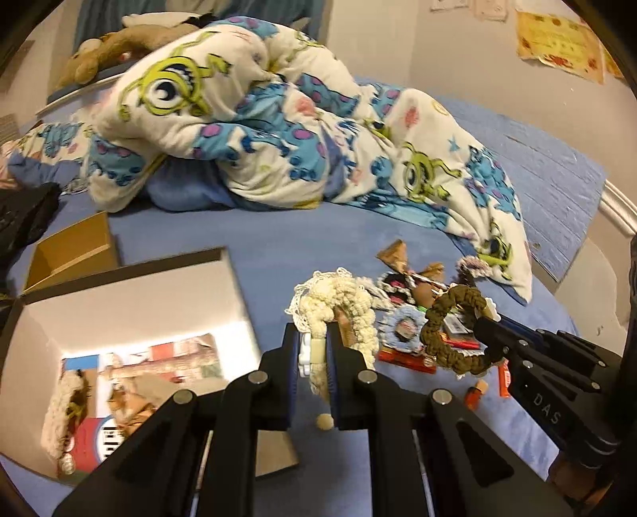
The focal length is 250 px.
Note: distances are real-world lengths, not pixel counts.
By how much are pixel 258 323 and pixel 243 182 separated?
1.068ft

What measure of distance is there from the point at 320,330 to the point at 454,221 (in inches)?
21.71

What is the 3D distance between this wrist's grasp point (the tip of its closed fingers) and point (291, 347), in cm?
3.6

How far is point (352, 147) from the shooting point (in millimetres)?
566

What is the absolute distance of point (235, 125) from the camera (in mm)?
421

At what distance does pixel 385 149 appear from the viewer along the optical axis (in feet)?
2.004

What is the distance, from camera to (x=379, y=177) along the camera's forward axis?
0.600 meters

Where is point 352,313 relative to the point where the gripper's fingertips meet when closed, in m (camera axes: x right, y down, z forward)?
(0.022, -0.009, 0.001)

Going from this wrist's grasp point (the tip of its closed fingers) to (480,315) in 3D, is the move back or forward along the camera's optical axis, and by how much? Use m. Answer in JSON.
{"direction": "forward", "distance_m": 0.024}

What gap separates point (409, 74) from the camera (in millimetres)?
927

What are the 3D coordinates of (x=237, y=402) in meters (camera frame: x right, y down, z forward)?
(-0.022, 0.040, 0.062)

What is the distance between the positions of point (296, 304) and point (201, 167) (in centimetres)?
48.8

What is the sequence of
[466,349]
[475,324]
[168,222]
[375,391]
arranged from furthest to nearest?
[168,222]
[466,349]
[475,324]
[375,391]

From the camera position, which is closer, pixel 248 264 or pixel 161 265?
pixel 161 265

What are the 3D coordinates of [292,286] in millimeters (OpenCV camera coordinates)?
(-31, 30, 369)

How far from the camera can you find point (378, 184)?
606mm

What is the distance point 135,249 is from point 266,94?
457 mm

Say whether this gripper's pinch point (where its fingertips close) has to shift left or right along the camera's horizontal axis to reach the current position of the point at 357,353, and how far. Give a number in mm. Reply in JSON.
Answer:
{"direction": "right", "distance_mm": 18}

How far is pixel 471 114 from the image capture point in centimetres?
66.8

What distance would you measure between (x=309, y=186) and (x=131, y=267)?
0.423 metres

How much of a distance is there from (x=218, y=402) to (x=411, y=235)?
0.534 m

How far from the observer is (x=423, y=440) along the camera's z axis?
0.187 feet

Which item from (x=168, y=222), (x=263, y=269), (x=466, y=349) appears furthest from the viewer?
(x=168, y=222)

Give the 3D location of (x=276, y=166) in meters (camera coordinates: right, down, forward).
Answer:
(-0.078, -0.215, 0.490)

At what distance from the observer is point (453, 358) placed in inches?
6.07

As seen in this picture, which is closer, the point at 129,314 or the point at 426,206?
the point at 129,314
